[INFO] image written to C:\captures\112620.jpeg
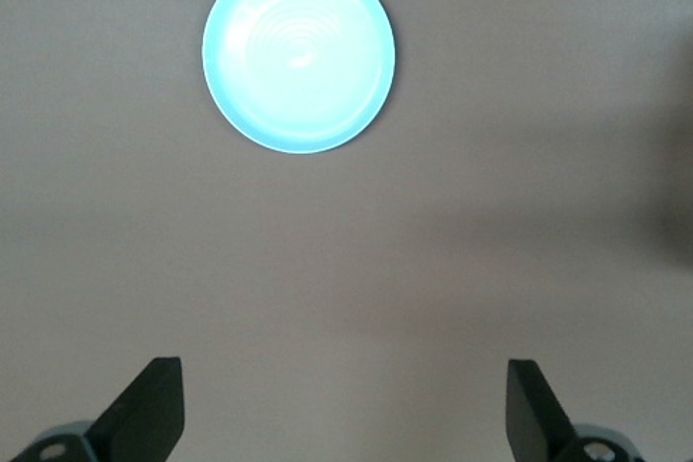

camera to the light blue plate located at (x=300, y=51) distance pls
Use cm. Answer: ~54.1 centimeters
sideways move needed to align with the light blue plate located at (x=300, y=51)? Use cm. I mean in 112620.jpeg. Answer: 6.8 centimeters left
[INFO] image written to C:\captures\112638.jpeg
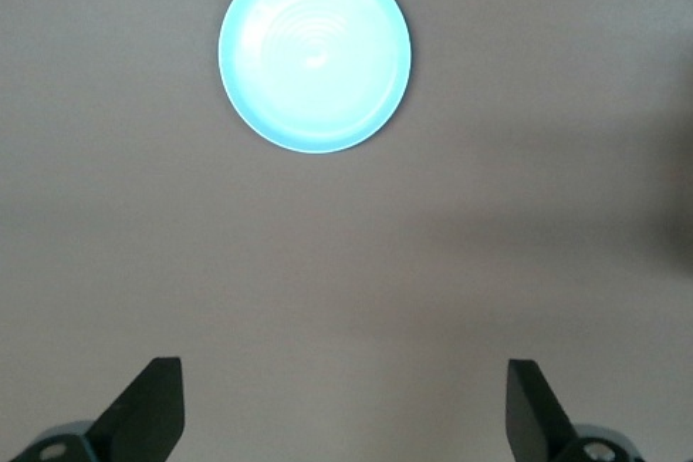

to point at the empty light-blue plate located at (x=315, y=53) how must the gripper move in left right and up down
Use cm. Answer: 5.3 centimeters left and 15.6 centimeters up
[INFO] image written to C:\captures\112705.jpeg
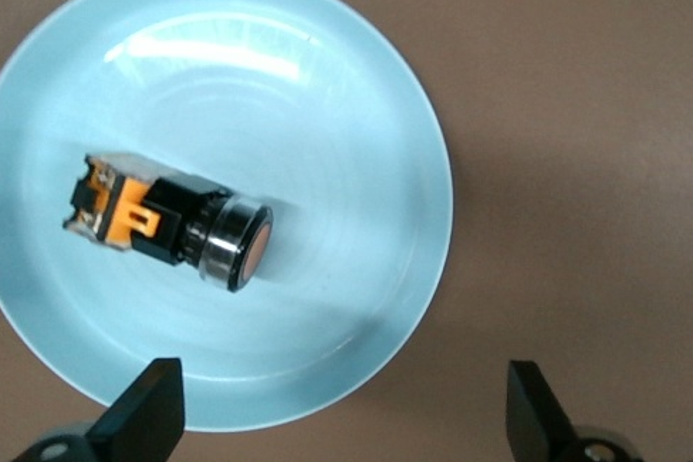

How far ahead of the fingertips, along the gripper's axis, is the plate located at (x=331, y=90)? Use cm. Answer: ~6.9 centimeters
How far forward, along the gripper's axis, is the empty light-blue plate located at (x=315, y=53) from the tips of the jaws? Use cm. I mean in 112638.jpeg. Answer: ~39.4 centimeters
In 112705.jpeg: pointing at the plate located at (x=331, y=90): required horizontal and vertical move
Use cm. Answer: 0.9 centimeters left and 9.4 centimeters up
